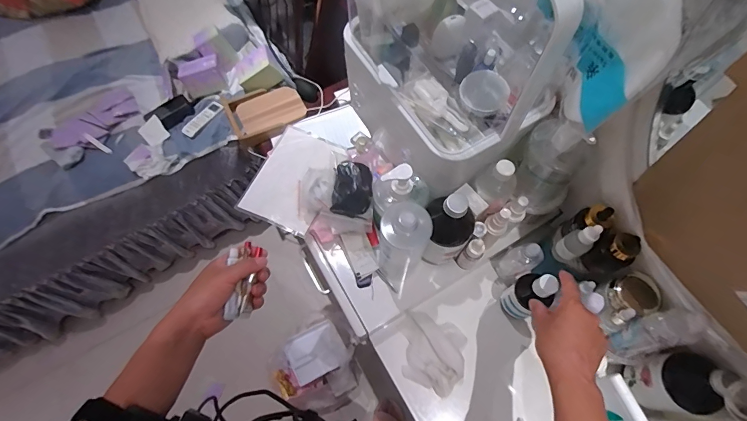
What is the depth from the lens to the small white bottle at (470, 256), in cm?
57.0
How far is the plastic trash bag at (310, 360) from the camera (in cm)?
123.5
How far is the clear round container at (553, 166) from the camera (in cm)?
53.2
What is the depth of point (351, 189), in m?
0.557
